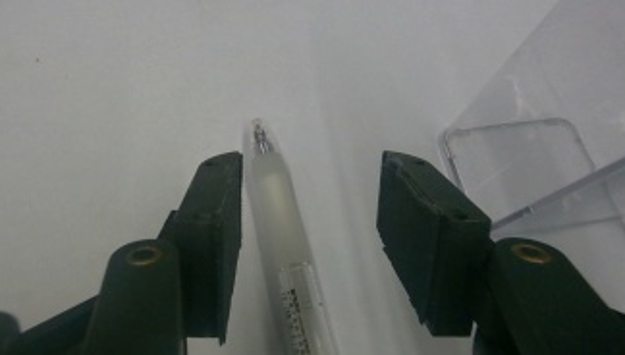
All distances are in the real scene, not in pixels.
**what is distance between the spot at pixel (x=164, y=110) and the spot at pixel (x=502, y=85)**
Roughly 4.7 in.

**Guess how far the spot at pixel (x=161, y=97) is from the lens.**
Roughly 6.3 in.

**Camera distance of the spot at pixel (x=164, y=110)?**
Roughly 6.2 in.

